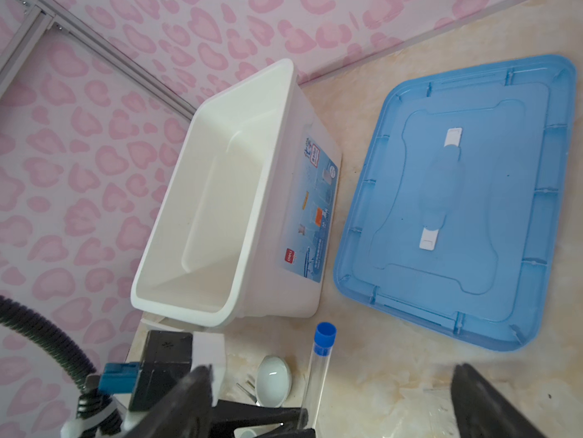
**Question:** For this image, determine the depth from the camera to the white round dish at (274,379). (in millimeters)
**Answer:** 408 mm.

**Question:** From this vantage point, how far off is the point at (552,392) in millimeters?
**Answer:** 218 mm.

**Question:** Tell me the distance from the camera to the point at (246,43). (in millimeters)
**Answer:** 639 mm.

